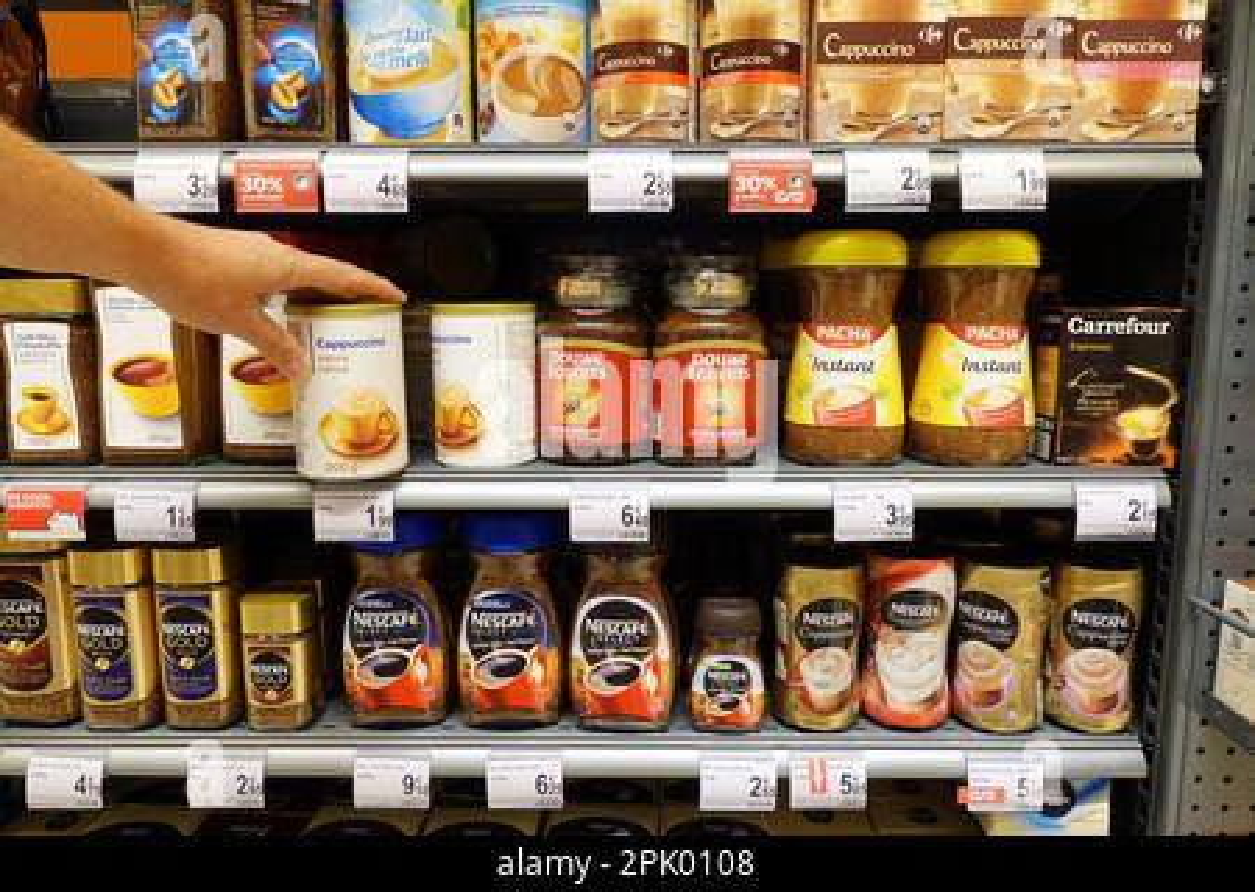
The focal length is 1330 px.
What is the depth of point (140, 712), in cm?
109.9
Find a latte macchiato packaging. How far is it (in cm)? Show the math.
Location: (907, 639)
Edge pixels: (904, 726), (913, 550)
Span in pixels = sqrt((913 - 904)^2 + (726 - 550)^2) = 176 px
Physical span: about 14.4 cm
Depth = focal length * physical span / span in pixels = 1330 * 14.4 / 176 = 108.8 cm
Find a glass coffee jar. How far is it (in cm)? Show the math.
Location: (709, 366)
Edge pixels: (706, 464), (712, 257)
Span in pixels = sqrt((712 - 706)^2 + (464 - 257)^2) = 207 px
Physical span: about 16.2 cm
Depth = focal length * physical span / span in pixels = 1330 * 16.2 / 207 = 104.1 cm
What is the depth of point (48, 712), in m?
1.110
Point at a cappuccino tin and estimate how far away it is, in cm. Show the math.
Location: (350, 391)
Edge pixels: (347, 305), (352, 478)
Span in pixels = sqrt((352 - 347)^2 + (478 - 305)^2) = 173 px
Physical span: about 13.1 cm
Depth = focal length * physical span / span in pixels = 1330 * 13.1 / 173 = 100.7 cm
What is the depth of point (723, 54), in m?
1.007
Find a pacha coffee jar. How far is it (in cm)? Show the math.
Location: (846, 349)
Edge pixels: (840, 464), (852, 229)
Span in pixels = sqrt((852 - 840)^2 + (464 - 229)^2) = 235 px
Physical span: about 18.5 cm
Depth = focal length * physical span / span in pixels = 1330 * 18.5 / 235 = 104.7 cm
